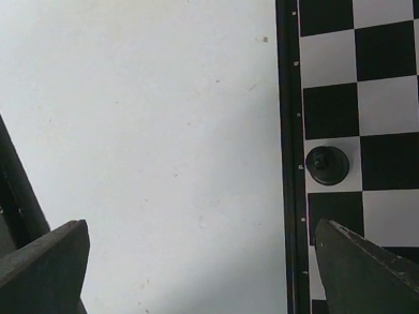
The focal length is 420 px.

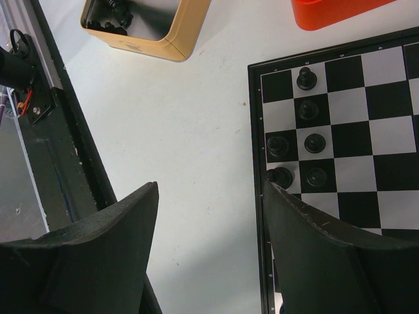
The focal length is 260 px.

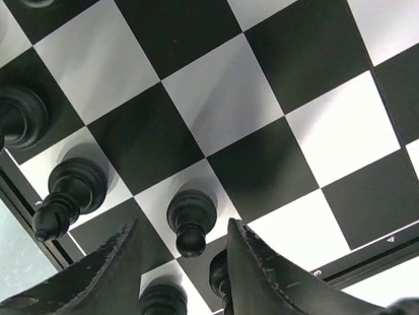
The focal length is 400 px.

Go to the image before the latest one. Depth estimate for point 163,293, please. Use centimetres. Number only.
35.5

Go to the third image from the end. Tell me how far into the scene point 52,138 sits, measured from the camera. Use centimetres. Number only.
38.3

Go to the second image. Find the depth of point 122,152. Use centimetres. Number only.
40.9

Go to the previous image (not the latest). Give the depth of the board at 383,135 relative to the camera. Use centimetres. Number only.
24.9

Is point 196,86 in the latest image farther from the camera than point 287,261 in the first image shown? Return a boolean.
false

